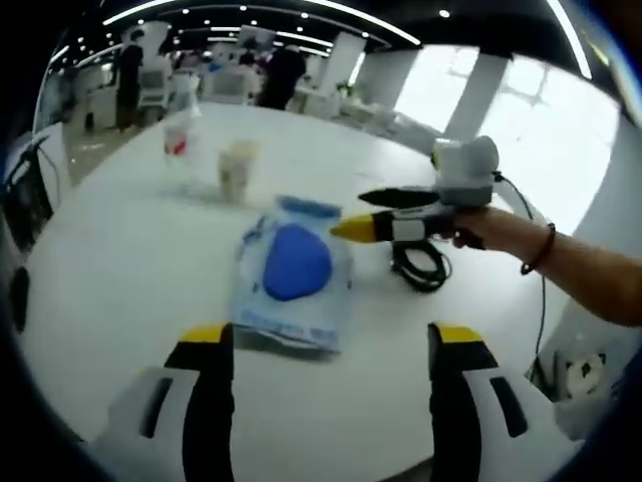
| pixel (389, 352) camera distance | 0.194 m. |
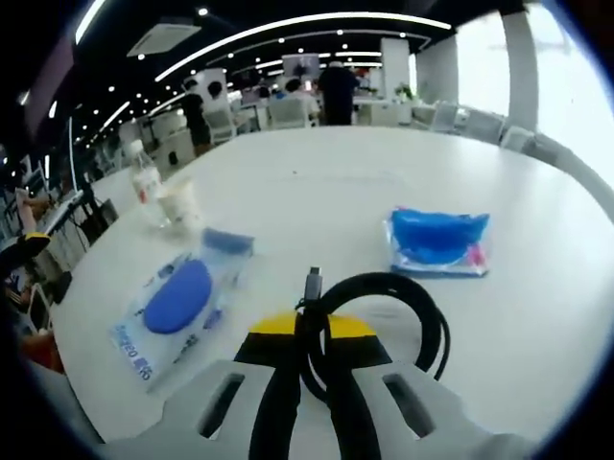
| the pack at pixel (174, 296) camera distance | 0.183 m. |
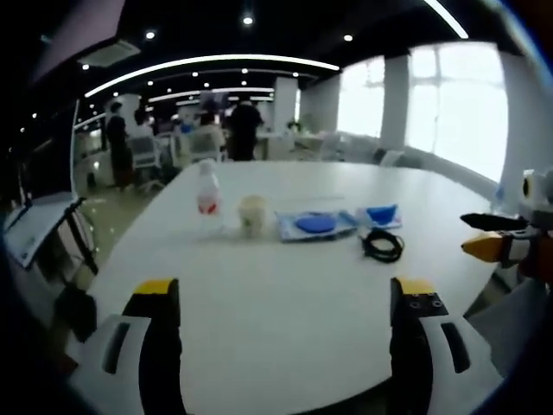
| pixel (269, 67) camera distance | 4.122 m. |
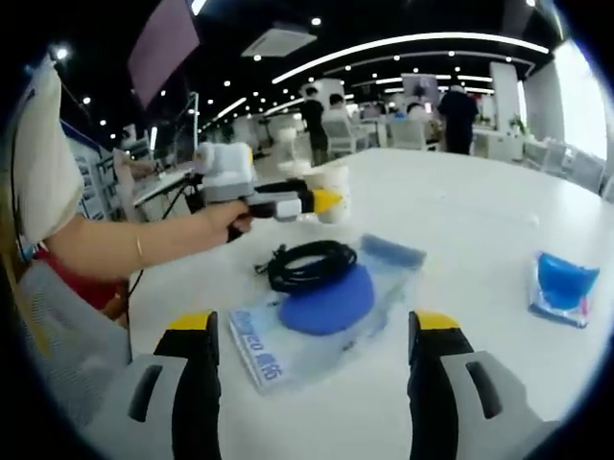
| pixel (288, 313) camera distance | 0.194 m. |
